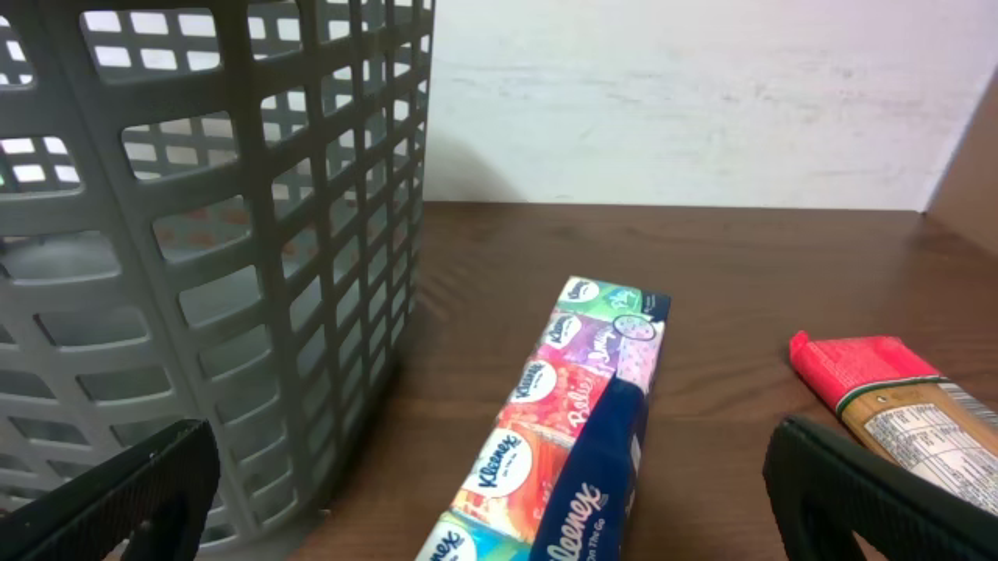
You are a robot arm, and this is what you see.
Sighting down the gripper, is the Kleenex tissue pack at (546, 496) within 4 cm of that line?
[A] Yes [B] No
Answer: B
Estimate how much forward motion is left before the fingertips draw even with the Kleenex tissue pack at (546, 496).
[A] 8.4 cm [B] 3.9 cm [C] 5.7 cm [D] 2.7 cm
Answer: A
